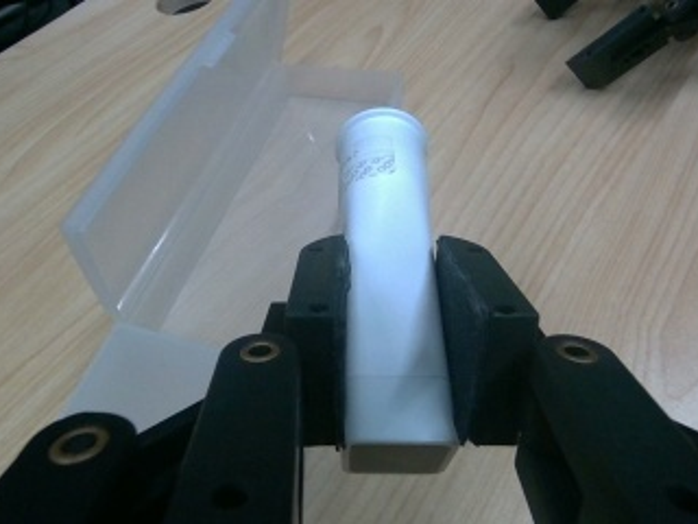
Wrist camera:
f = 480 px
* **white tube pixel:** <387, 219>
